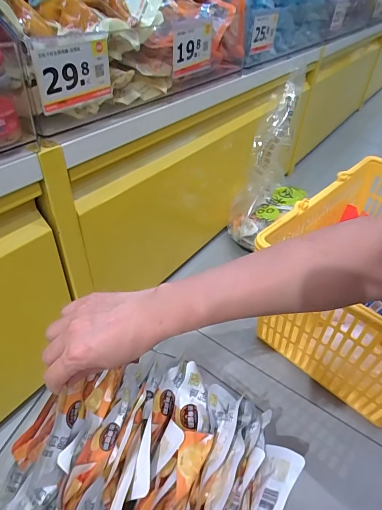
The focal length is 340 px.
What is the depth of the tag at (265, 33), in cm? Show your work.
Edges: (267, 13), (260, 52)
Physical size ≈ 7.5 cm
Size in pixels = sqrt((267 - 260)^2 + (52 - 13)^2) = 40 px
Distance = focal length * physical size / size in pixels = 340 * 7.5 / 40 = 63.8 cm
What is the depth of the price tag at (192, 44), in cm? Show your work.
Edges: (193, 19), (191, 74)
Physical size ≈ 8.0 cm
Size in pixels = sqrt((193 - 191)^2 + (74 - 19)^2) = 55 px
Distance = focal length * physical size / size in pixels = 340 * 8.0 / 55 = 49.5 cm
